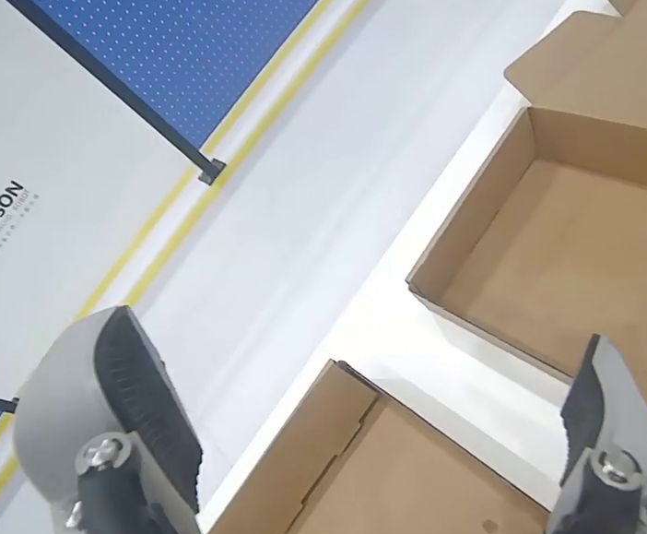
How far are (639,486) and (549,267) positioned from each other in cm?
36.3

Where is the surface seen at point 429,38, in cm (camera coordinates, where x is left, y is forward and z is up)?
(-45.3, 192.9, 97.4)

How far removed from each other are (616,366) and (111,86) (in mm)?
2248

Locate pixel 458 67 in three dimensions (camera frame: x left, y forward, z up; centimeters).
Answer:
(-52.8, 175.5, 77.9)

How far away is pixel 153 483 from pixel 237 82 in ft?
8.085

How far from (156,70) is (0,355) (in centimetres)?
147.0

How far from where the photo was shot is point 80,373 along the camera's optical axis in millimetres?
100

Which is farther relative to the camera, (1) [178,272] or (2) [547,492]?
(1) [178,272]

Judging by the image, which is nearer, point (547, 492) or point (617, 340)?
point (547, 492)

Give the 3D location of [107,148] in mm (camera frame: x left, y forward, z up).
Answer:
(946, 2058, 519)

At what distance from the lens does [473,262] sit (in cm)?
44.1

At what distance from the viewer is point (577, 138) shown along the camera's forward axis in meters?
0.406

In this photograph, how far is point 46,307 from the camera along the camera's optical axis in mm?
2140

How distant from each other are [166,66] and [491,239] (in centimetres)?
204.0

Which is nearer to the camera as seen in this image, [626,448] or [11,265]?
[626,448]

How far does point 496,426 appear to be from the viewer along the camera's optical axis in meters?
0.359

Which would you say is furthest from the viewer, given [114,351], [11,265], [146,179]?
[146,179]

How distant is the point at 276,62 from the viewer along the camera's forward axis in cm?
241.4

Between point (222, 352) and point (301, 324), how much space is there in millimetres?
357

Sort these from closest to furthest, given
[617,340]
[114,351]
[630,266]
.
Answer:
1. [114,351]
2. [617,340]
3. [630,266]

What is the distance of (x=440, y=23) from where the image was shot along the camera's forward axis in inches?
76.45

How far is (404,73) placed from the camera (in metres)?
1.907

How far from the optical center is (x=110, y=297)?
7.422 feet
